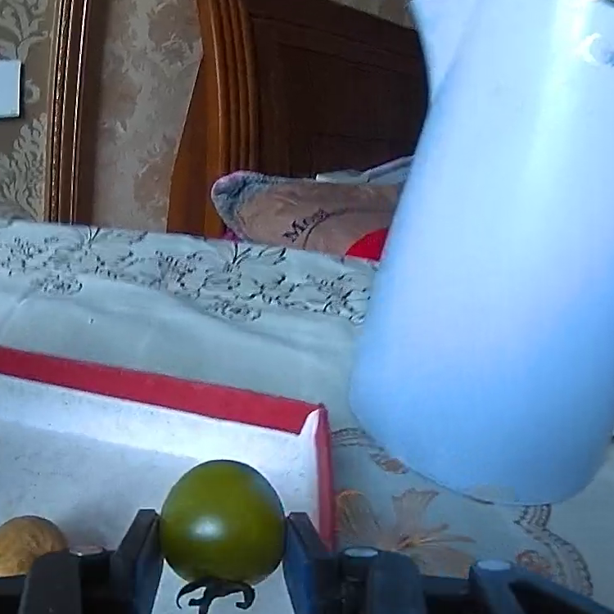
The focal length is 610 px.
Operator: in the image, relative to the green tomato at (223,516), is the white electric kettle left or right?
(a) right
(b) left
Robot: a
Operator: To reach the white electric kettle in this image, which way should the green tomato at (223,516) go vertically?
(a) up
(b) down
Robot: a
Operator: Hey, can you tell me if the green tomato at (223,516) is narrower than 0.042 m?
(a) Yes
(b) No
Robot: a
Operator: The green tomato at (223,516) is where the white electric kettle needs to go. Does it have to move closer to the camera or farther from the camera?
(a) farther
(b) closer
Robot: b
